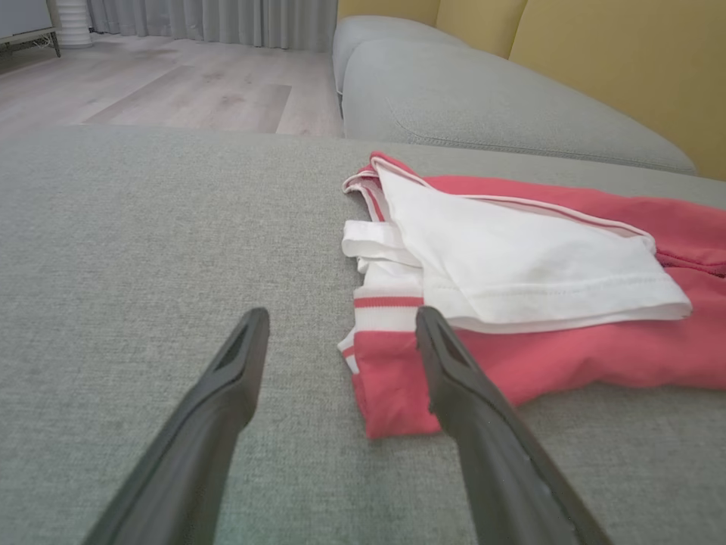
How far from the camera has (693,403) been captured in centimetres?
15.4

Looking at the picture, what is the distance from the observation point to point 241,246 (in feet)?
0.658

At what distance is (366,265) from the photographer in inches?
7.31

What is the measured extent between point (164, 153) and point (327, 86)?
2.115 meters

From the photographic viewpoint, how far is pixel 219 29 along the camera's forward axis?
298.5 centimetres

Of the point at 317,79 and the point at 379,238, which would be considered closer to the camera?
the point at 379,238

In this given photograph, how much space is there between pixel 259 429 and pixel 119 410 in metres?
0.051

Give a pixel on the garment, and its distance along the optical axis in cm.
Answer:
(386,393), 13.4 cm

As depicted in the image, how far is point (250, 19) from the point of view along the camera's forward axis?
2969 mm

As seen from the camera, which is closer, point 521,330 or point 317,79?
point 521,330

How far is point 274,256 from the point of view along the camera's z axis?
0.196 m

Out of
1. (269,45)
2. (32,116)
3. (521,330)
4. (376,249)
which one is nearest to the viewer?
(521,330)

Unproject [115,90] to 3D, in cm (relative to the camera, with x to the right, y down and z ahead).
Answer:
(-116.9, -86.4, 167.9)

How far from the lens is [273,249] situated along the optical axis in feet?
0.662

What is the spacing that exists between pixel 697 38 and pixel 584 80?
321mm

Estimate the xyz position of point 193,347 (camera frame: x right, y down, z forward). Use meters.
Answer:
(-0.070, 0.031, 0.147)

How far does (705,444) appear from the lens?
5.55 inches

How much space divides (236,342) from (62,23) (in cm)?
322.0

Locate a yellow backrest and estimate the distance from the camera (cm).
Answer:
(673, 69), 76.9 cm
